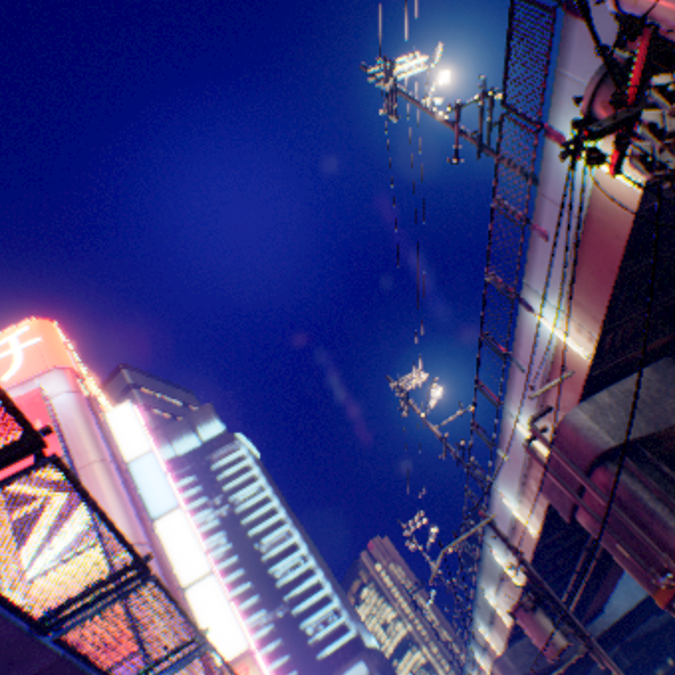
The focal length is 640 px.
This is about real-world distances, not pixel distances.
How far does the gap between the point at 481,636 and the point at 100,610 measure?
33762 millimetres

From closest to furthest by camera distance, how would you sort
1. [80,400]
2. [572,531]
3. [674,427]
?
[674,427] < [572,531] < [80,400]

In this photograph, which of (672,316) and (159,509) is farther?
(159,509)

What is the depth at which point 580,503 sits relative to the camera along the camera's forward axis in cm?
1695

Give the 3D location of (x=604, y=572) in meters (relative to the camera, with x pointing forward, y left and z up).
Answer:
(26.90, -11.68, -10.22)

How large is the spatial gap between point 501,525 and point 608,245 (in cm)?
1559

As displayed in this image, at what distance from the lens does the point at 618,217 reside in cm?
1243

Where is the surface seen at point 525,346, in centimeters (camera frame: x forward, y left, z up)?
(1763, -536, -26)

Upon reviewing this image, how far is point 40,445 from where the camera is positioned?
5.10 meters

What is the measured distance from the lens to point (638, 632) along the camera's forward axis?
184ft

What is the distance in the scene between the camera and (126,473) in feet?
92.4

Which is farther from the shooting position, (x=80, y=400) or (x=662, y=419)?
(x=80, y=400)

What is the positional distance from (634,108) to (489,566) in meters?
27.4

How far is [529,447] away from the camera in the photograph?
18237 mm

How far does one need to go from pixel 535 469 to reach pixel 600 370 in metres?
5.72

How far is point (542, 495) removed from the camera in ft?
62.7

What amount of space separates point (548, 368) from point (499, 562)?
1387 centimetres

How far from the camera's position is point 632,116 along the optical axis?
5.21m

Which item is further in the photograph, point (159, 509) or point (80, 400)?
point (80, 400)

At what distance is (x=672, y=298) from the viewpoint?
602 inches

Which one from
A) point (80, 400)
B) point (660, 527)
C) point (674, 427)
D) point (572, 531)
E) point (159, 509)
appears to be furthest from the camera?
point (80, 400)

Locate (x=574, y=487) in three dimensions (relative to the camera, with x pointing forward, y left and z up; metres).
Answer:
(17.15, -6.60, -4.14)

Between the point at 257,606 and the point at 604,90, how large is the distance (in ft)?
257
